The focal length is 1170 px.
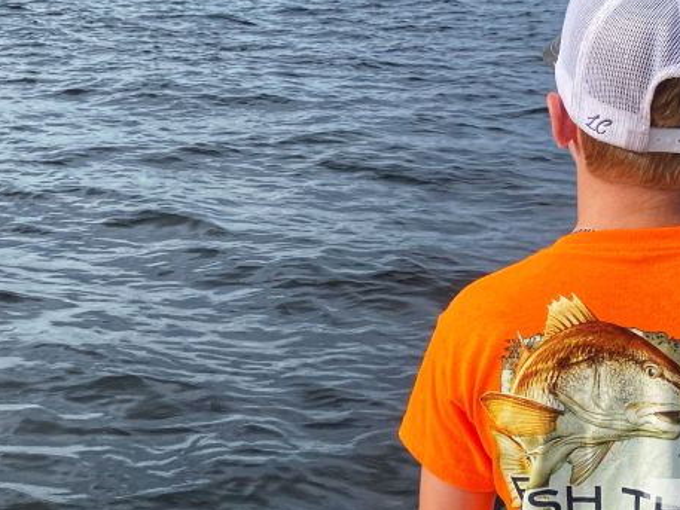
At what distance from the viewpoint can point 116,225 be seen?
10.8 meters

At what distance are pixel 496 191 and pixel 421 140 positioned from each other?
2.87 meters

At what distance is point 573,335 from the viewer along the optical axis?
149cm

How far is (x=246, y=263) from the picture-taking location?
9.72 m

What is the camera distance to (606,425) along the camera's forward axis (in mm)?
1511

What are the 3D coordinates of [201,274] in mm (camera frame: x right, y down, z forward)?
(-1118, 160, 9432)

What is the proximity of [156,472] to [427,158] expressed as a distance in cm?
879

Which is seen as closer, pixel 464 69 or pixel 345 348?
pixel 345 348

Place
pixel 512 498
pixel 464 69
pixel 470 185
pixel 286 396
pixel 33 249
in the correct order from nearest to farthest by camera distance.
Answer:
pixel 512 498, pixel 286 396, pixel 33 249, pixel 470 185, pixel 464 69

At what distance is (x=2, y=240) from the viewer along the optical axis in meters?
10.2

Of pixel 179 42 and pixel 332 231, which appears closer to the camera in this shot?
pixel 332 231

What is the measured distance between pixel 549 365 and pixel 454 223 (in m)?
9.92

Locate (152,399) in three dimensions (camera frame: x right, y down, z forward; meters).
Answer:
(-1.13, 0.87, 7.00)

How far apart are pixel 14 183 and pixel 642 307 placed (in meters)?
11.5

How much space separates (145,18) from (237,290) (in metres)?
22.9

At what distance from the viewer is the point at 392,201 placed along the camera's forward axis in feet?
40.0

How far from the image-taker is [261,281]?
363 inches

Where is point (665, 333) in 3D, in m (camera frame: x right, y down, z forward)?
(0.41, 0.10, 1.48)

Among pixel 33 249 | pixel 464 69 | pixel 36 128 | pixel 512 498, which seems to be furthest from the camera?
pixel 464 69

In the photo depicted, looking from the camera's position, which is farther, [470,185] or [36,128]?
[36,128]

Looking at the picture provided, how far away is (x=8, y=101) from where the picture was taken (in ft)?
57.8

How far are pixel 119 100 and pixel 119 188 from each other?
5975 mm

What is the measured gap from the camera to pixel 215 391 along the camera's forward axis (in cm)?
716
